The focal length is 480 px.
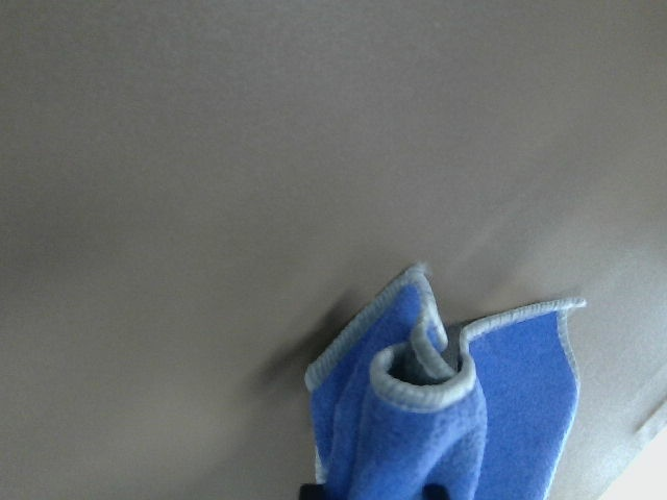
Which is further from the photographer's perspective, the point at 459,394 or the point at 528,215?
the point at 528,215

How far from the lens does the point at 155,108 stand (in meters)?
0.12

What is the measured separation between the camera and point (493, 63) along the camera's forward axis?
16.4cm

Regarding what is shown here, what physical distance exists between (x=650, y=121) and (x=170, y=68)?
20.5cm

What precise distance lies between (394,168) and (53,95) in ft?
0.32

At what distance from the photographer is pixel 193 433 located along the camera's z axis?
162 mm

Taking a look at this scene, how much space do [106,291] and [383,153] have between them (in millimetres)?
93

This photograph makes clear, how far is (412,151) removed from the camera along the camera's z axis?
16.2 centimetres

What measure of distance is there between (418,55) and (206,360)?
4.63 inches

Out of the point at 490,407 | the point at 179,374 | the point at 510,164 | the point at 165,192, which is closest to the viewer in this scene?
the point at 165,192

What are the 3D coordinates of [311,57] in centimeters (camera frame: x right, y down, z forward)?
(-0.7, -5.4, 13.6)

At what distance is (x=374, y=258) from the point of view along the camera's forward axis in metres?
0.17

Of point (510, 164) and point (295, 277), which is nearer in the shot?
point (295, 277)

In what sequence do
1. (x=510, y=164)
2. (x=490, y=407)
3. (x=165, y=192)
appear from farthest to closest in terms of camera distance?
(x=490, y=407) → (x=510, y=164) → (x=165, y=192)

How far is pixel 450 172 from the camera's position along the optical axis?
0.563 ft

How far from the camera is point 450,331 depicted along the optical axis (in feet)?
0.66

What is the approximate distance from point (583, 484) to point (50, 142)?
350 mm

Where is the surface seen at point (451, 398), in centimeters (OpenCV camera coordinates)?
(3.2, 4.0, 13.0)

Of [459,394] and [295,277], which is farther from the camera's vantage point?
[295,277]

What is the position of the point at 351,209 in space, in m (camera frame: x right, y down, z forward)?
(0.006, -0.013, 0.159)

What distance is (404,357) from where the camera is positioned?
0.15 m

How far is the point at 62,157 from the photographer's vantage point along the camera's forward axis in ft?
0.39
